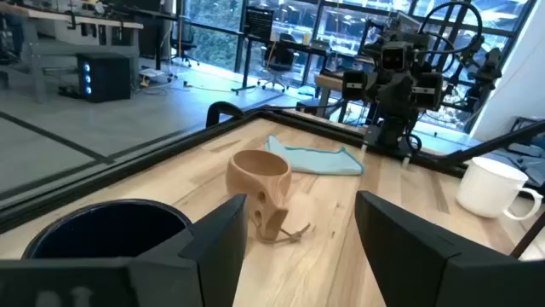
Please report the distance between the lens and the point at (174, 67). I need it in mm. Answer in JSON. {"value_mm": 4816}
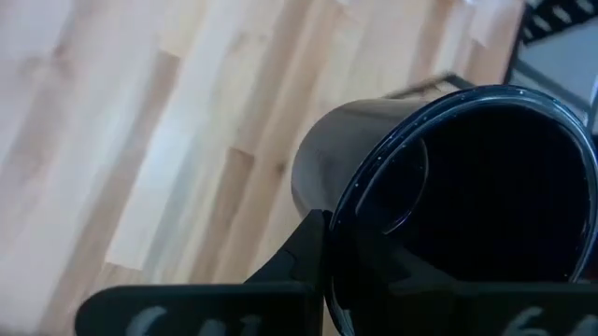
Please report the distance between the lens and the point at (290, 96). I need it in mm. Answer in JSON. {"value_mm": 432}
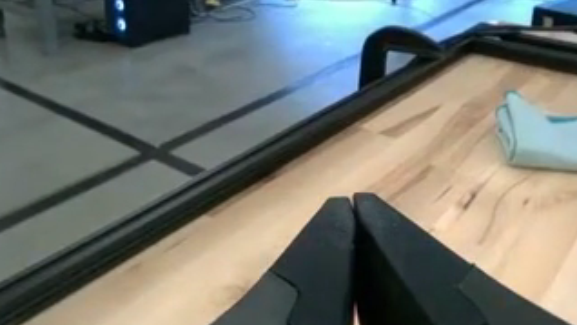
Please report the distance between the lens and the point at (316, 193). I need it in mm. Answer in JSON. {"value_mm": 470}
